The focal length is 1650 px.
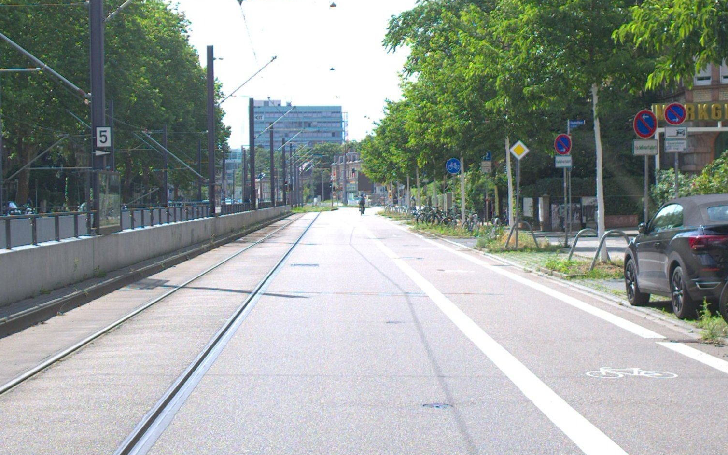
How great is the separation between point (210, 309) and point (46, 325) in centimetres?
310

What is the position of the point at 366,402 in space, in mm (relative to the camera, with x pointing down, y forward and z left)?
(1324, 12573, -21)

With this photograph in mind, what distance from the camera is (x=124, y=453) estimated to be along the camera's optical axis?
10092 millimetres

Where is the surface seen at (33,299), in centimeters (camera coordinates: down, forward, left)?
(96, 2224, 446)

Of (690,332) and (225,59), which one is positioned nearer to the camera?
(690,332)

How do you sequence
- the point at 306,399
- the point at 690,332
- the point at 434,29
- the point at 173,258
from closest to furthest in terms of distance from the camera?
1. the point at 306,399
2. the point at 690,332
3. the point at 173,258
4. the point at 434,29

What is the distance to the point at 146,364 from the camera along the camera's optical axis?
15.2 m

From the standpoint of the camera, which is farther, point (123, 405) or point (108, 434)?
point (123, 405)

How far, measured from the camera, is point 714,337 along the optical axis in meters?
18.4

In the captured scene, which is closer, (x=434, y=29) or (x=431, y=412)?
(x=431, y=412)

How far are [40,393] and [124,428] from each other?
2241 mm

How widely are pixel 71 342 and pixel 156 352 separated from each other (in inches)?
74.2

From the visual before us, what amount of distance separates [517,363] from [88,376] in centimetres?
407

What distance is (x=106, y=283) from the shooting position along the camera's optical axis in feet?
88.6

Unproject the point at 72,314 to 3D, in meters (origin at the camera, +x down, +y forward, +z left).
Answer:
(1.15, 21.84, 3.85)

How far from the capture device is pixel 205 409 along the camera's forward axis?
12020 millimetres

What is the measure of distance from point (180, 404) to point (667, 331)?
27.6 ft

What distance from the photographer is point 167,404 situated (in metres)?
12.4

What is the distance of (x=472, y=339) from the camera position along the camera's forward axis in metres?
18.2

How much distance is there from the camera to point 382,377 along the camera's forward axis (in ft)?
47.1

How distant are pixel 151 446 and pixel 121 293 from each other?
16276 mm

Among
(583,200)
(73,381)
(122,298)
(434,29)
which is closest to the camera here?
(73,381)

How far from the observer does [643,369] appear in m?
15.1
